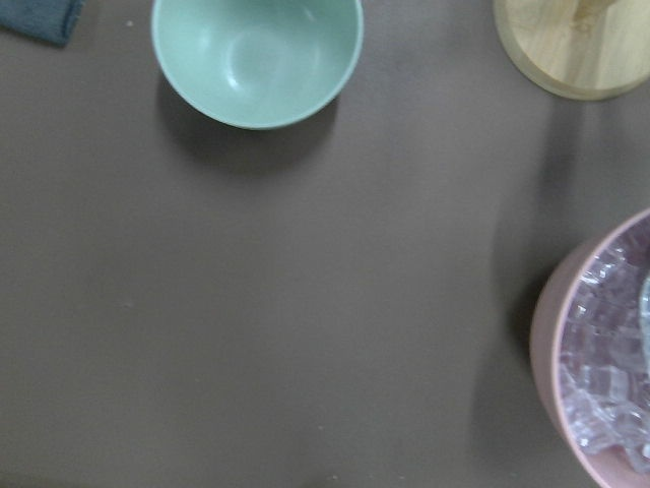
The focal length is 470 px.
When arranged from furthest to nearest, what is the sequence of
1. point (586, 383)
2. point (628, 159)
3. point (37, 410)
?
point (628, 159)
point (37, 410)
point (586, 383)

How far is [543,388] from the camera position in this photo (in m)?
0.29

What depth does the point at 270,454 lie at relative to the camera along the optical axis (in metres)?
0.35

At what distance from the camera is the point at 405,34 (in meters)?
0.36

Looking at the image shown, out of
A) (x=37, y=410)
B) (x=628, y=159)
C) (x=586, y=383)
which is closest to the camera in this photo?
(x=586, y=383)

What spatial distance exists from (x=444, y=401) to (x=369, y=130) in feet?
0.71

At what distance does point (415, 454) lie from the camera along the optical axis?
359 millimetres

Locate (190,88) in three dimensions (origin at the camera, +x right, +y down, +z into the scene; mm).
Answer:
(-90, -101, 311)

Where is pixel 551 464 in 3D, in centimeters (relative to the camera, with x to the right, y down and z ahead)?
(17.5, 17.2, 36.3)

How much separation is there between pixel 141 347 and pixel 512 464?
0.30 meters

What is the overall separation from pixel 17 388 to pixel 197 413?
133mm

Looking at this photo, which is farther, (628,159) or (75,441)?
(628,159)

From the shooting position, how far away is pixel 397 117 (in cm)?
36.3

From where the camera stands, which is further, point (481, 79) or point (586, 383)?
point (481, 79)

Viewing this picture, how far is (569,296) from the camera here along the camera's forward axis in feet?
0.87

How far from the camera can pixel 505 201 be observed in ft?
1.20

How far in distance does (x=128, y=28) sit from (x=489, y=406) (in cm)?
39.8

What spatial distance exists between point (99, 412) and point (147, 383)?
0.135 feet

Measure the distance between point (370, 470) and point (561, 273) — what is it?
7.91 inches

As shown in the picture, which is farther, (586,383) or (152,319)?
(152,319)

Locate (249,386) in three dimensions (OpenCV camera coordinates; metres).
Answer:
(-0.058, 0.109, 0.354)

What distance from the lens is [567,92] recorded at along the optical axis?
364 millimetres

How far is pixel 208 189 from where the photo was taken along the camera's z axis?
0.35 m
